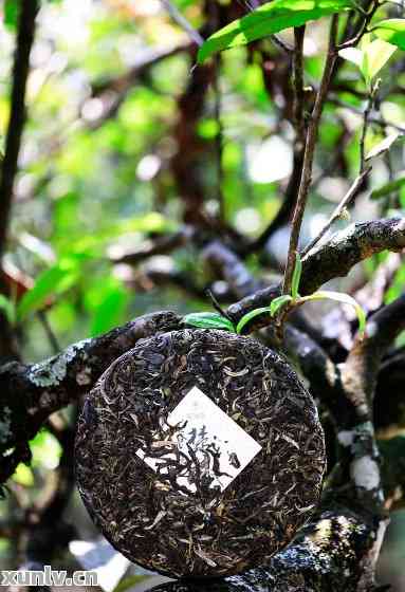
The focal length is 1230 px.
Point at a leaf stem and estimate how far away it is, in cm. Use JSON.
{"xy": [310, 154], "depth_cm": 93.5}
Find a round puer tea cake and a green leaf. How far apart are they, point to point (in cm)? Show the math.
Round puer tea cake: pixel (199, 454), depth ≈ 93.6 cm
Green leaf: pixel (343, 300), depth ≈ 93.5 cm
Gap across the image ≈ 16.0 cm
Depth gap = 93.6 − 93.5 = 0.1 cm
Straight-line distance = √(gap across the image² + depth gap²) = √(16.0² + 0.1²) = 16.0 cm
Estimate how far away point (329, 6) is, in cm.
93.3
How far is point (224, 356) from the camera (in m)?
0.966
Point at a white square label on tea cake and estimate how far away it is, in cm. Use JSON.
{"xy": [200, 445], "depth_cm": 93.8}
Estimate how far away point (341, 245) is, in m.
1.014
